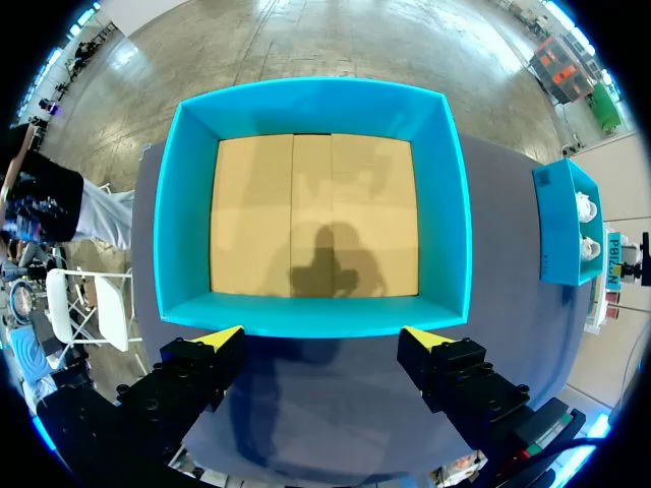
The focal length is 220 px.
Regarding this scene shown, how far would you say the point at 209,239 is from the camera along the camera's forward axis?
0.337m

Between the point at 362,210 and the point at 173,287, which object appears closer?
the point at 173,287

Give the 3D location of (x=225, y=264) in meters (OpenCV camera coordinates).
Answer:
(-0.166, 0.027, 0.337)

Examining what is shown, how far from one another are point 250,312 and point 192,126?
0.287 meters

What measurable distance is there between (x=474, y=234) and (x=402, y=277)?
0.591 ft

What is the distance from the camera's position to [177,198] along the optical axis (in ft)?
0.786

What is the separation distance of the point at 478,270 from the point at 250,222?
435 mm

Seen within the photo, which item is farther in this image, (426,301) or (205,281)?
(205,281)

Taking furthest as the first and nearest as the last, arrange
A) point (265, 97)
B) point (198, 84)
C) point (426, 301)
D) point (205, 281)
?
point (198, 84), point (205, 281), point (426, 301), point (265, 97)

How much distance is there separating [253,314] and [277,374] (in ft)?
0.582

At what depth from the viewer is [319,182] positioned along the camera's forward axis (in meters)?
0.338

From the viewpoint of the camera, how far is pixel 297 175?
337mm

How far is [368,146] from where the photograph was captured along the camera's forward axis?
0.338m

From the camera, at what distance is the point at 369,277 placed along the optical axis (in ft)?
1.108

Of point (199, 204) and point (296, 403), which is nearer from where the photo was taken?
point (199, 204)

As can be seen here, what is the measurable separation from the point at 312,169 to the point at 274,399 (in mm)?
434

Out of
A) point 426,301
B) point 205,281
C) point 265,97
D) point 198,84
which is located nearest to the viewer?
point 265,97

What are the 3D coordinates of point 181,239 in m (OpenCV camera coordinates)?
(-0.200, -0.014, 0.256)

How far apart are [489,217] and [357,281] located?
31.3 cm

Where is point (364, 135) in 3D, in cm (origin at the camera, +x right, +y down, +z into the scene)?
(7.2, -20.0, 33.7)

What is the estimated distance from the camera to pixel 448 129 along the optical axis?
0.690ft

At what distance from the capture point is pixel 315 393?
34.2 cm

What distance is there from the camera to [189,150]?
25.1cm
